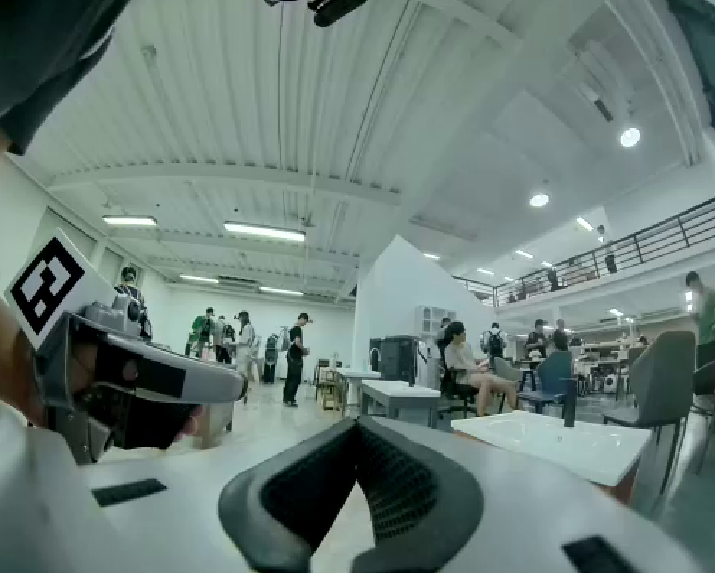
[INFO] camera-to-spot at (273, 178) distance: 7.3 feet
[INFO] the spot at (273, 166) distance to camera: 7.3 feet
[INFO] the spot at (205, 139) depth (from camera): 5.8 feet
